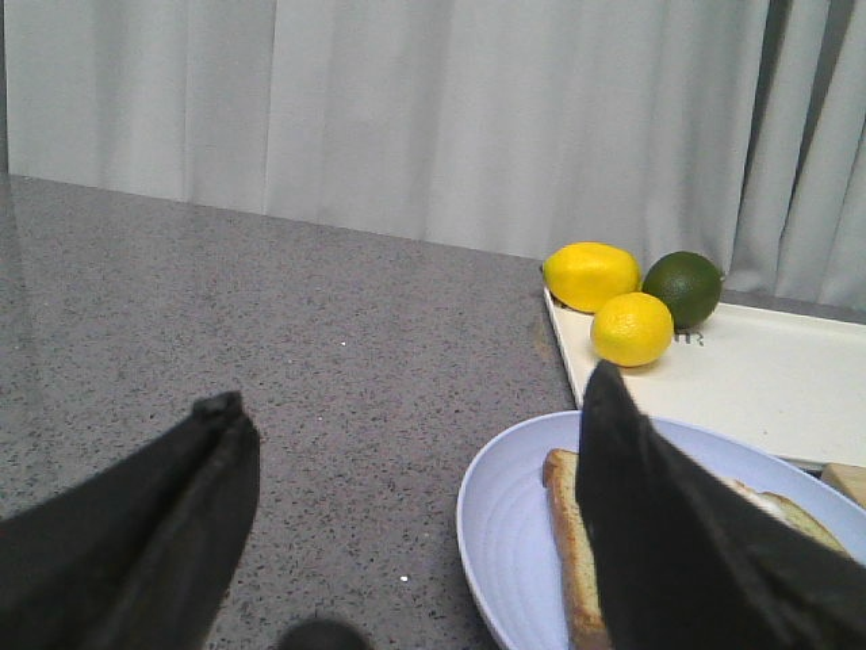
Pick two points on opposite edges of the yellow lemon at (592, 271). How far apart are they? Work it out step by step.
True size ≈ 7.6 cm
Opposite edges: (552, 293), (628, 253)
Size in pixels = √((628 − 552)² + (293 − 253)²) = 86 px
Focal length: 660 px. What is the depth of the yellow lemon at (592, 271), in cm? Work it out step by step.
Distance from the camera = focal length × true size / size in pixels = 660 × 7.6 / 86 = 58.3 cm
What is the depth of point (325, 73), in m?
0.691
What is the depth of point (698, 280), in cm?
58.7
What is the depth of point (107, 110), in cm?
71.8
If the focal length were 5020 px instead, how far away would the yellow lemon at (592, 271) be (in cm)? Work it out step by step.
Distance from the camera = focal length × true size / size in pixels = 5020 × 7.6 / 86 = 443.6 cm
